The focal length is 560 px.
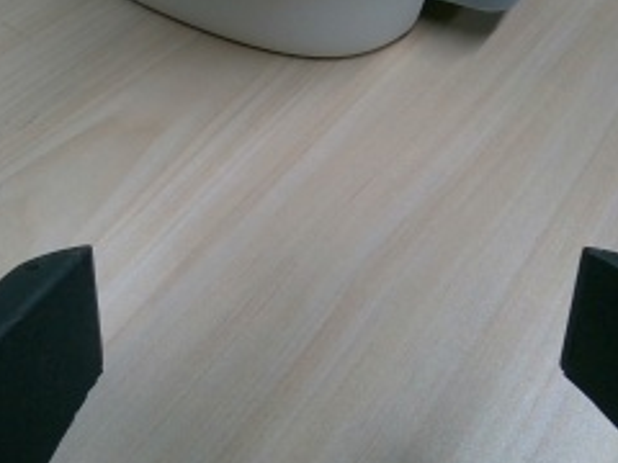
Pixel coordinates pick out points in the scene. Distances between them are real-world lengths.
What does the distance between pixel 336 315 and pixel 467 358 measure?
4.0cm

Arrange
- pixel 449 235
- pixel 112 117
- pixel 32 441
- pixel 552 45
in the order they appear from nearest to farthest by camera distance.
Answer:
1. pixel 32 441
2. pixel 449 235
3. pixel 112 117
4. pixel 552 45

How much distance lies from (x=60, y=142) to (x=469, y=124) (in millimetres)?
151

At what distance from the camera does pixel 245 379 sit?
158 mm

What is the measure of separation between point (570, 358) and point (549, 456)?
7.0 centimetres

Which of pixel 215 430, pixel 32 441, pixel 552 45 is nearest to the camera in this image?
pixel 32 441

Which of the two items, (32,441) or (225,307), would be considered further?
(225,307)

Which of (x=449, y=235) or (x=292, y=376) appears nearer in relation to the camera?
(x=292, y=376)

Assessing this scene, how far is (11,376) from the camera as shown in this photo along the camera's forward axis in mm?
69

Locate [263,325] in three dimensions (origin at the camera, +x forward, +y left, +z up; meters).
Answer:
(0.166, 0.014, -0.028)

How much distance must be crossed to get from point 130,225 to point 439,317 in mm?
103

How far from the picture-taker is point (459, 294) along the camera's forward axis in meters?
0.17

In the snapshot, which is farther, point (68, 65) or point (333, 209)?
point (68, 65)

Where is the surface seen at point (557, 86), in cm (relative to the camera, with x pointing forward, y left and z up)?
(22.4, -9.7, 5.7)

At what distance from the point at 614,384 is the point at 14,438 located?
0.282 ft

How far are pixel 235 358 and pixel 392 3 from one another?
13.8cm

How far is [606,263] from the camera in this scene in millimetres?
87

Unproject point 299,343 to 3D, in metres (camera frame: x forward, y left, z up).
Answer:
(0.164, 0.003, -0.033)

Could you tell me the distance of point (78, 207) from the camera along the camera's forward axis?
0.608 feet

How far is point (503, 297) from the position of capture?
0.17m

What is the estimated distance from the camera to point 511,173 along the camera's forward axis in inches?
7.88

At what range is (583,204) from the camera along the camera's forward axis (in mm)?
194

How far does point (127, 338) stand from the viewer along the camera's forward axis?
0.16 meters
